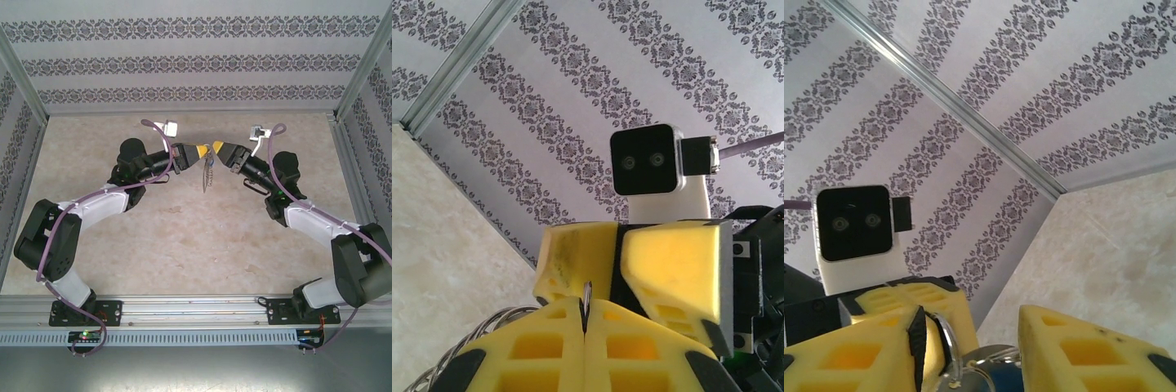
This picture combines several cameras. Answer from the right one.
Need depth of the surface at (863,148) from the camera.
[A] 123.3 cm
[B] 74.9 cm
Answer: B
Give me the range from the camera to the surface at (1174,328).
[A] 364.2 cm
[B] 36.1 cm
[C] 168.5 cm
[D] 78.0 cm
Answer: B
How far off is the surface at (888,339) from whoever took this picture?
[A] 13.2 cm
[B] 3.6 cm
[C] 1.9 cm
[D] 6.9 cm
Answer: D
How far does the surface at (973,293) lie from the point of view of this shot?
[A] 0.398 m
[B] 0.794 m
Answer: B
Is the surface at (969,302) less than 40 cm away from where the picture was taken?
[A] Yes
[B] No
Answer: B
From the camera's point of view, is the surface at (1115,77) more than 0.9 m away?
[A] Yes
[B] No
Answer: B
